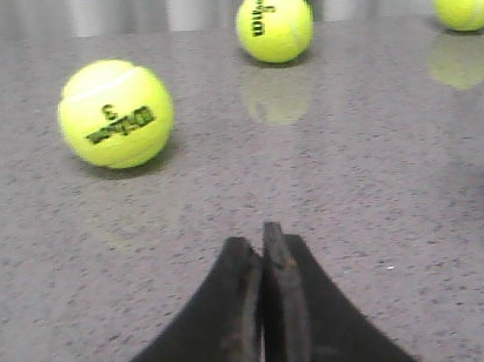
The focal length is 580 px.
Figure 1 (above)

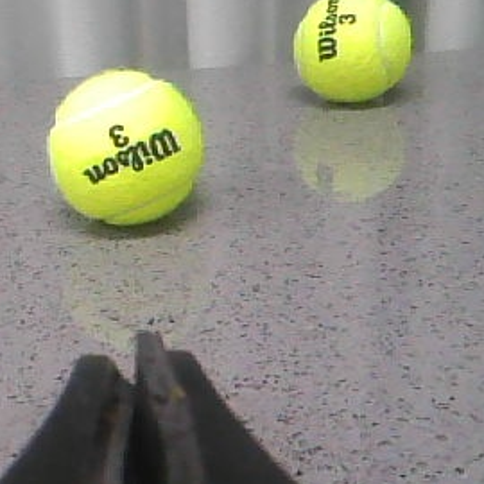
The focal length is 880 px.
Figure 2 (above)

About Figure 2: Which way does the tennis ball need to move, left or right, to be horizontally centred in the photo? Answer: Right.
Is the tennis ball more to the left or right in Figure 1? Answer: Left.
